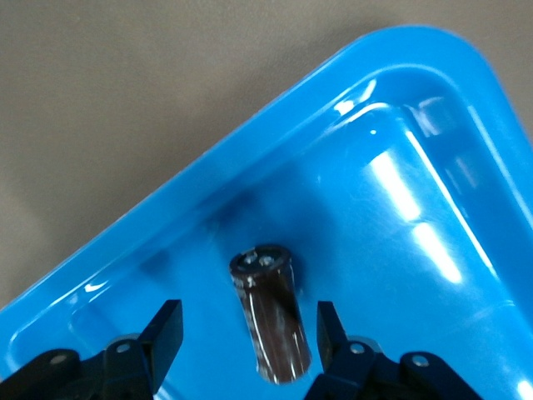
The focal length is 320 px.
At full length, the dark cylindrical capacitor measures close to 2.5 in.
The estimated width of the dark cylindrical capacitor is 1.0 in.
